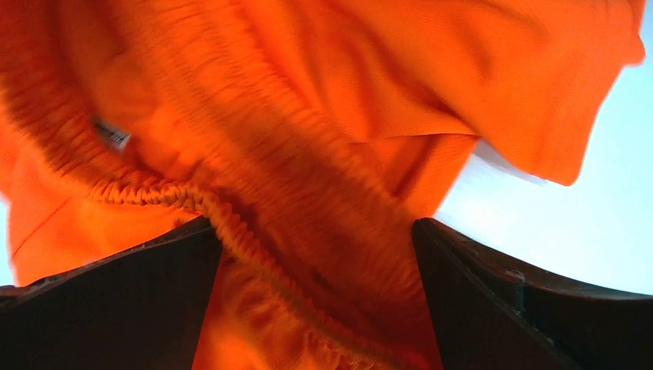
* **depth at the point at (313, 35):** 155 millimeters.
* **distance from camera to the point at (371, 201):** 150 millimeters.
* **the point at (424, 341)/the point at (152, 315) closer to camera:** The point at (152, 315).
* **the point at (371, 201) ↔ the point at (390, 169) distance:** 30 millimeters.
* **measured depth of the point at (155, 43):** 138 millimeters.
* **the point at (20, 47) z-depth:** 130 millimeters.
